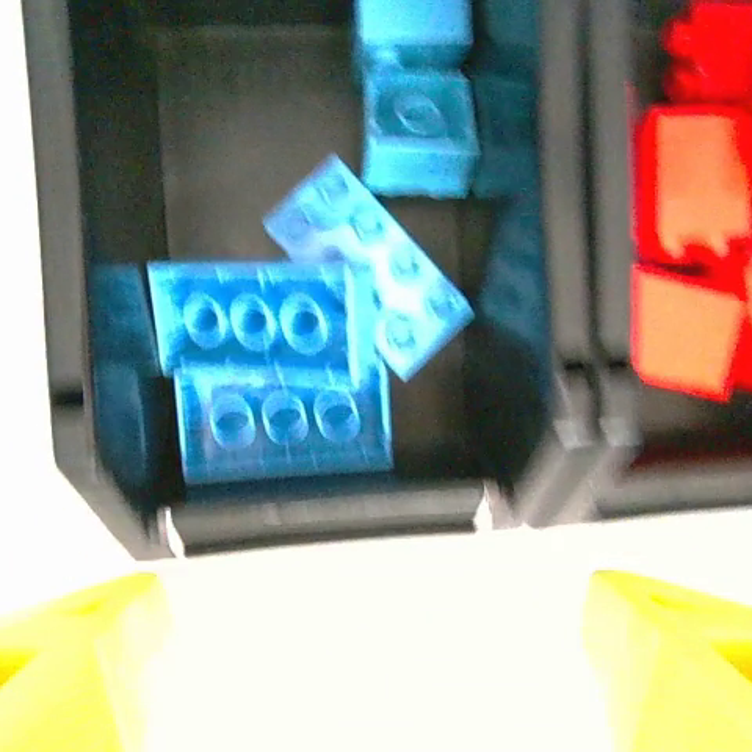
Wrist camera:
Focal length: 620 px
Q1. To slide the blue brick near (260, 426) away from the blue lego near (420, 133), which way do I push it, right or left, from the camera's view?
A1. left

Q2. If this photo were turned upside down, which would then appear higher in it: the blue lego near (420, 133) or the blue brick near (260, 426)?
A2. the blue brick

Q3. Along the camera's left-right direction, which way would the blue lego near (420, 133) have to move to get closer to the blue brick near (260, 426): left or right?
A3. left

